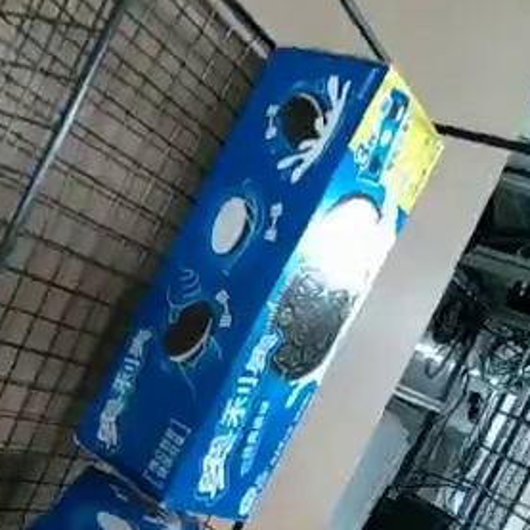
[request] How long is the box @ <316, 178>, as best you can tell?
Options: 17.0 cm | 47.0 cm | 78.3 cm | 28.2 cm
[reply] 17.0 cm
[request] Is the box @ <316, 178> small enough across to fit a 10 cm opening?
Options: Yes | No
[reply] Yes
[request] Could you estimate how far the box @ <316, 178> is from the camera?
Options: 14.3 cm | 25.9 cm | 85.1 cm | 47.0 cm
[reply] 25.9 cm
